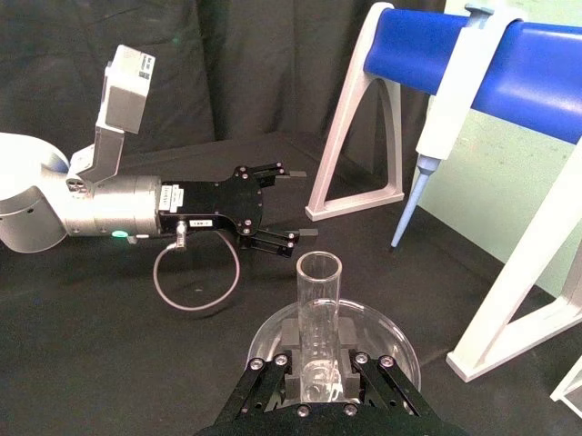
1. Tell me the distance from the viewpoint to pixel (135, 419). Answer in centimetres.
28.4
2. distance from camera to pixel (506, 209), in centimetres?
75.0
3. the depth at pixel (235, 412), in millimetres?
124
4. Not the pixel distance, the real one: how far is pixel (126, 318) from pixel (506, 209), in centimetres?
74.2
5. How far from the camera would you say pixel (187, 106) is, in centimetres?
69.4
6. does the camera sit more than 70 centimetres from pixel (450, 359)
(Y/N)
N
